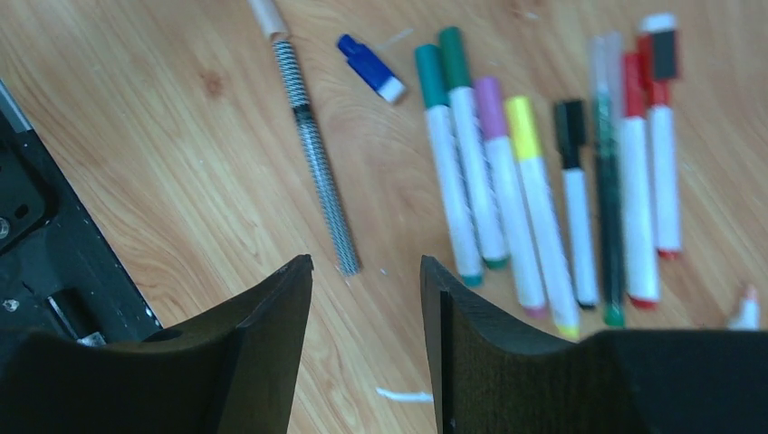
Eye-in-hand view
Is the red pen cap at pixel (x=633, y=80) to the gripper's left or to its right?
Right
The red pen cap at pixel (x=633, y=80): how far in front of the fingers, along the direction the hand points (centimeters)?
8.0 cm
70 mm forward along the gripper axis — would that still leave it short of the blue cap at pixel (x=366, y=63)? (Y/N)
Y
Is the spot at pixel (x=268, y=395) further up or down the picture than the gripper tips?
Down
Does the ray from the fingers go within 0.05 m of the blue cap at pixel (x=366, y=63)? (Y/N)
Y
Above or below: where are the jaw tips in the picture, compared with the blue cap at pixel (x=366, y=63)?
Below
